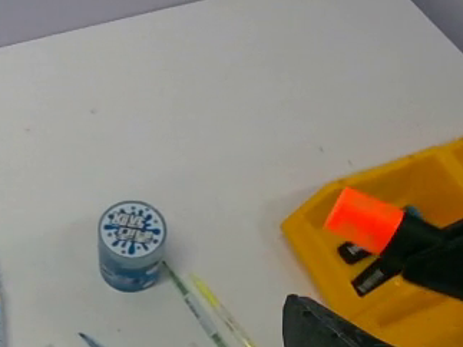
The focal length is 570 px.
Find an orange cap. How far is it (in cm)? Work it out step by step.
Location: (369, 221)
Endpoints: (334, 205), (393, 234)
Span in pixels = √((393 − 334)² + (234 − 205)²) = 66 px
Actual span ≈ 3.3 cm
Distance from the camera = focal length × actual span / span in pixels = 570 × 3.3 / 66 = 28.5 cm
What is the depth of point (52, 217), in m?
0.600
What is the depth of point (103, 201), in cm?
61.5
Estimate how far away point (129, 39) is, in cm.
74.7
